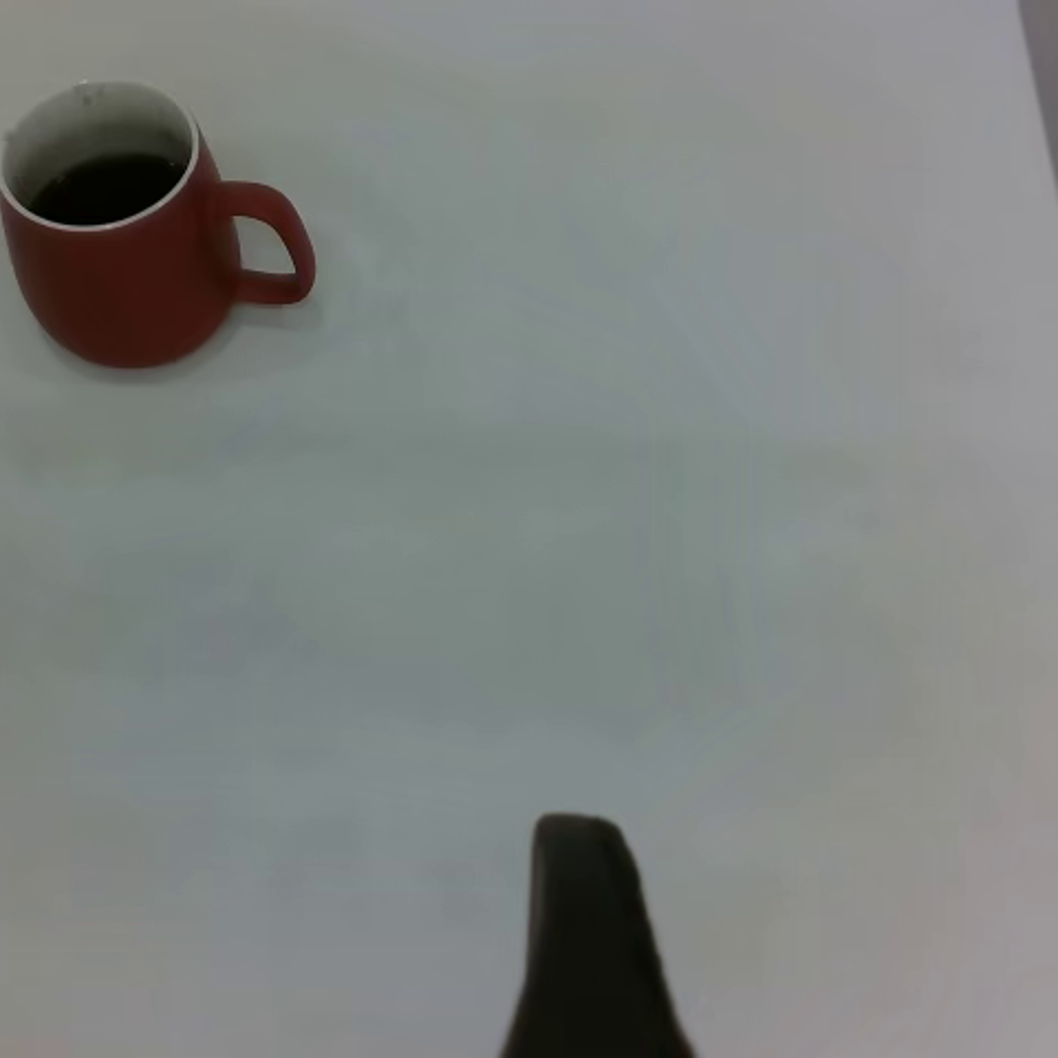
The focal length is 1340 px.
[request] Tell me the distance from the camera to the red cup. Give it in cm. Number only.
[reply] 53.1
[request] how wide the red cup is? Give it in cm. Number only.
[reply] 9.3
